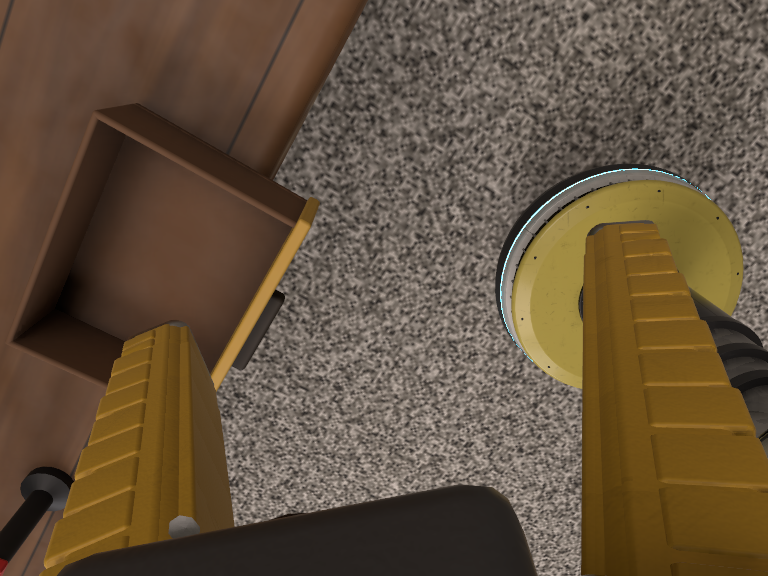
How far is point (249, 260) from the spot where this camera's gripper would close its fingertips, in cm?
21.5

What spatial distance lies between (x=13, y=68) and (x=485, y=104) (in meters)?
0.975

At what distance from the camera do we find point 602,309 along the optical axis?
0.113 meters

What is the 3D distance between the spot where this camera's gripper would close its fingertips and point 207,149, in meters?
0.210

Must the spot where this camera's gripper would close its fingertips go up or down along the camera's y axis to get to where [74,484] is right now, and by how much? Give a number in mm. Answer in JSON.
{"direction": "down", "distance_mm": 28}

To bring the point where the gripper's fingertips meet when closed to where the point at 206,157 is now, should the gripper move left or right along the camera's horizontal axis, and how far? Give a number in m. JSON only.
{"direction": "left", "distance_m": 0.105}

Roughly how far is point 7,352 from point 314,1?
328 mm

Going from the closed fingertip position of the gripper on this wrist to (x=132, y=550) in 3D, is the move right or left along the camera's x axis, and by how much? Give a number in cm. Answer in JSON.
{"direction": "left", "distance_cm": 1.8}

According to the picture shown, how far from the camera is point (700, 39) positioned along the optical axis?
1.107 m

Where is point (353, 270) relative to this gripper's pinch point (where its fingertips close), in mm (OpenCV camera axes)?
(-75, -50, 1123)

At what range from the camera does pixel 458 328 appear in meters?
1.358

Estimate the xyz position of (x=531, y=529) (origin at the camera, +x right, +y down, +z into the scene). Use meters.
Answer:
(0.449, 0.735, 1.630)

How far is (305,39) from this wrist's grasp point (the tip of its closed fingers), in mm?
218

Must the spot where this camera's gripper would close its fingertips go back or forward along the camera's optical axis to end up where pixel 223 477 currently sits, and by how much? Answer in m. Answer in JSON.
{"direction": "back", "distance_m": 0.043}

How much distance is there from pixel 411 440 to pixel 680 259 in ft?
2.737

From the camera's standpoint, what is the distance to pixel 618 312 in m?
0.109

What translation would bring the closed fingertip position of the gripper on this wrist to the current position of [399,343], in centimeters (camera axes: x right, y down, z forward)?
(3.8, 13.4, 120.3)

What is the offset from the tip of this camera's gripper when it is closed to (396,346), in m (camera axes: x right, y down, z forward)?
(0.030, 0.142, 1.206)

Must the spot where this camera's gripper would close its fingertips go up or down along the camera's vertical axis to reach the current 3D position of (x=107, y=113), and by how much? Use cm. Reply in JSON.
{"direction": "up", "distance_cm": 10.0}

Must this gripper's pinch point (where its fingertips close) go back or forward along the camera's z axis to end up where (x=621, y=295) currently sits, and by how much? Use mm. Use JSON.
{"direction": "back", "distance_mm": 54}
